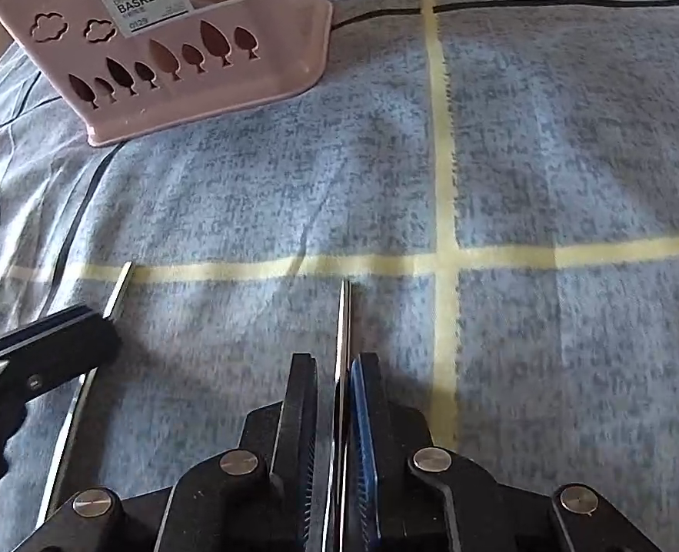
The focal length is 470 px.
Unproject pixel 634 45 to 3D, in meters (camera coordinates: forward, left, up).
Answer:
(0.162, -0.132, 0.100)

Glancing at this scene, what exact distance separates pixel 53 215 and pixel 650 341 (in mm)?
263

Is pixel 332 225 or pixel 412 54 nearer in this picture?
pixel 332 225

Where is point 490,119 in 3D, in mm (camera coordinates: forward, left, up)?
(160, -56, 56)

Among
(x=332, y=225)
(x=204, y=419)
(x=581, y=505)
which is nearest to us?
(x=581, y=505)

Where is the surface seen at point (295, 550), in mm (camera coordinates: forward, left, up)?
(67, 7, -44)

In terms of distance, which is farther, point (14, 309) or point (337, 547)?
point (14, 309)

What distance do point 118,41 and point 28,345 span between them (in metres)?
0.144

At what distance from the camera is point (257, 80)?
206 mm

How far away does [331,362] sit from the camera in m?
0.133

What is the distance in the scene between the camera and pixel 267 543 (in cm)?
6.6

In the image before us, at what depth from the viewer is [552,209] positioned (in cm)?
13.6

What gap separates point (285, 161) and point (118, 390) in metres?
0.108

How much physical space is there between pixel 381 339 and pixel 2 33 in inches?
65.06

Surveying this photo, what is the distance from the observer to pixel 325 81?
0.203 meters

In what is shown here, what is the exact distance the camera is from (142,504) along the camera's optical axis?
0.242 feet

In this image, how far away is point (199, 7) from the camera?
0.172m

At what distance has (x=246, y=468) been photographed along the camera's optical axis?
7.8 centimetres

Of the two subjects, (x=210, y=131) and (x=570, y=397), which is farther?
(x=210, y=131)

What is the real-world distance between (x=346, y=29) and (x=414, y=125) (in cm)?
9.3

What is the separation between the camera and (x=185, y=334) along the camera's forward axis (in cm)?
15.3

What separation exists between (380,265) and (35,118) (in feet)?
0.974

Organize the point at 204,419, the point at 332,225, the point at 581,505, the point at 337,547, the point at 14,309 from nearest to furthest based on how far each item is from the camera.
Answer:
1. the point at 581,505
2. the point at 337,547
3. the point at 204,419
4. the point at 332,225
5. the point at 14,309
